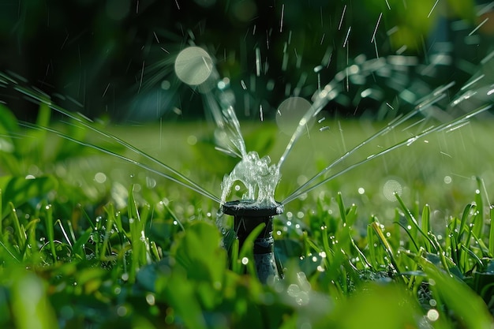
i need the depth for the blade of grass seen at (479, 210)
67.3 centimetres
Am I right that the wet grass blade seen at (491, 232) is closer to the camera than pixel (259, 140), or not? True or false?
true
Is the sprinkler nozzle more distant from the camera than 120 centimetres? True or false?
false
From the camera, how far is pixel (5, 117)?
88.7 centimetres
